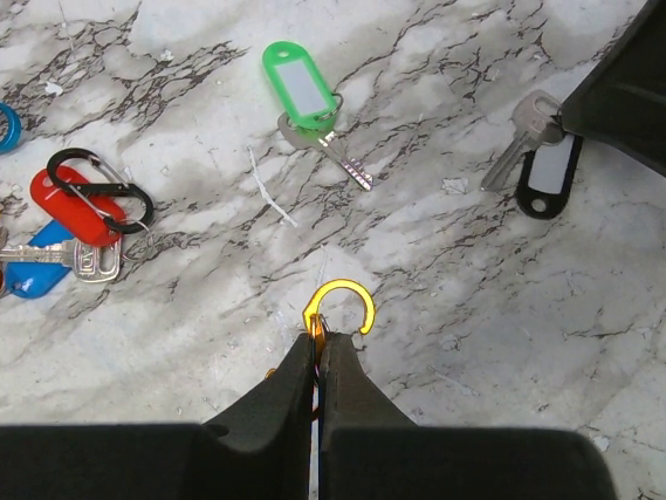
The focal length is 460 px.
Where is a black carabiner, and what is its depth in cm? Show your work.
Position in the image: (123, 187)
Edges: (55, 154), (147, 225)
Size in pixels = sqrt((147 - 55)**2 + (225 - 154)**2) = 116 px
True size ~ 5.2 cm
Depth = focal length * true size / size in pixels = 460 * 5.2 / 116 = 20.6 cm
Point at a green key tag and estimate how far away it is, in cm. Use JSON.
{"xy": [302, 90], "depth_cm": 20.3}
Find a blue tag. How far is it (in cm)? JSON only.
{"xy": [27, 280], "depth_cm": 19.9}
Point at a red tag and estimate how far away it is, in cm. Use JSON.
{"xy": [71, 211], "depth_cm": 19.6}
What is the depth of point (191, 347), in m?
0.197
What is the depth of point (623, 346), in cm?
19.1
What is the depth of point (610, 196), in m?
0.199
